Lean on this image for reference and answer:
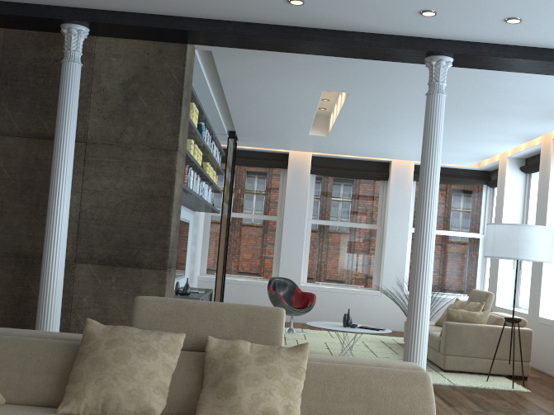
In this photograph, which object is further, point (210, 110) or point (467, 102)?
point (210, 110)

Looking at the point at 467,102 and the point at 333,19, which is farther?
the point at 467,102

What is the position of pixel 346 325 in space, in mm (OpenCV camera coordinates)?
(816, 1391, 8577)

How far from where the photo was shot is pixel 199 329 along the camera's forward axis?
3.71 meters

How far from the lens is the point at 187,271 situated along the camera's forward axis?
1117cm

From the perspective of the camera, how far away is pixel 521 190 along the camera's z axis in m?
11.4

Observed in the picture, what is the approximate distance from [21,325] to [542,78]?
505 cm

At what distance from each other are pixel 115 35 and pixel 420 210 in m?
2.88

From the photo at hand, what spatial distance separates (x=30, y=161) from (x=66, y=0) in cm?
137

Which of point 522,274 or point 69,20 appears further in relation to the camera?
point 522,274

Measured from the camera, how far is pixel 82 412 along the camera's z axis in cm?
337

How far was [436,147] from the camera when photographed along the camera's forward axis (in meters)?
5.86

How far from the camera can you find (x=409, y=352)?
227 inches

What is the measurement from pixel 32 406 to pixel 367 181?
10.3 metres

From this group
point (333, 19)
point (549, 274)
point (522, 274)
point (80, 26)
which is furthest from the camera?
point (522, 274)

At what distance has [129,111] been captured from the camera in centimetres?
616

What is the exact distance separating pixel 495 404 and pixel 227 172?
6.07 meters

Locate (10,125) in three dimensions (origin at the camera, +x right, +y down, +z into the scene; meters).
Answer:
(-2.23, -0.68, 6.14)

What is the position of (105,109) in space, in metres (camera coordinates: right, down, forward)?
(-1.44, -0.82, 6.16)

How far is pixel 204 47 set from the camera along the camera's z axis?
6.60 meters

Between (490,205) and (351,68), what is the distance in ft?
23.7

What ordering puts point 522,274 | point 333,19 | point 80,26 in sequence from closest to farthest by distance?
point 333,19
point 80,26
point 522,274

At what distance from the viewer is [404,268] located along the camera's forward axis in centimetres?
1287
